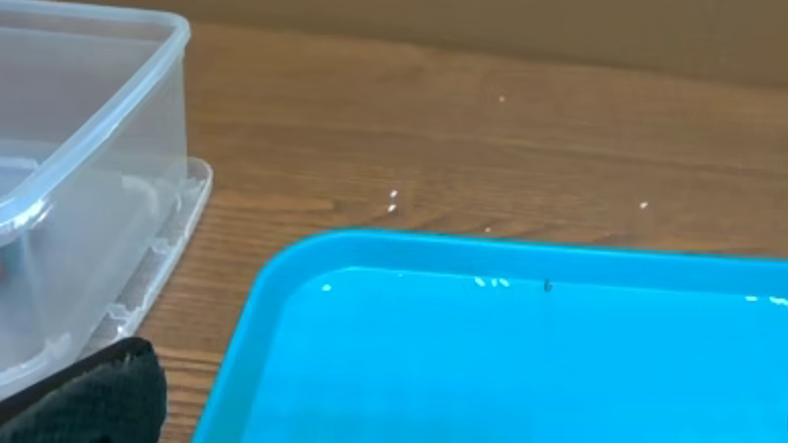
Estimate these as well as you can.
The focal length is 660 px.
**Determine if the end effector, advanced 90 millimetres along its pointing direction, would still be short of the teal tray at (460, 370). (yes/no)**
yes

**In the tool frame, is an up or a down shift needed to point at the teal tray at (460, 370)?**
down

